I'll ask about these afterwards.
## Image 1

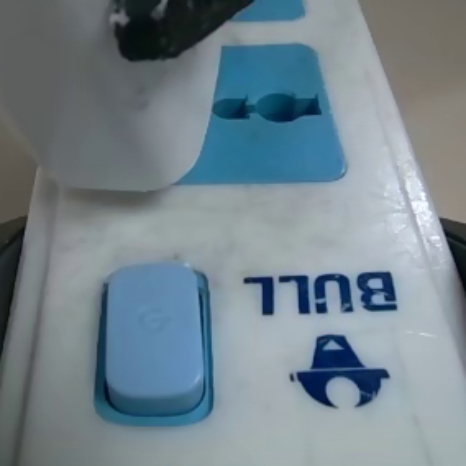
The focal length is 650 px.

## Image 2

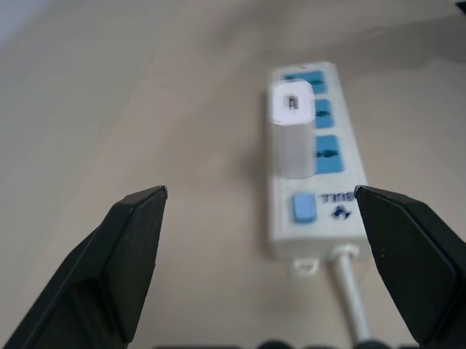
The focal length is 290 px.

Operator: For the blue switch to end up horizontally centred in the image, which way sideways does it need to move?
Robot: left
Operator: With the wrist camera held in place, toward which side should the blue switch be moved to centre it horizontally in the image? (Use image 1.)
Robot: right
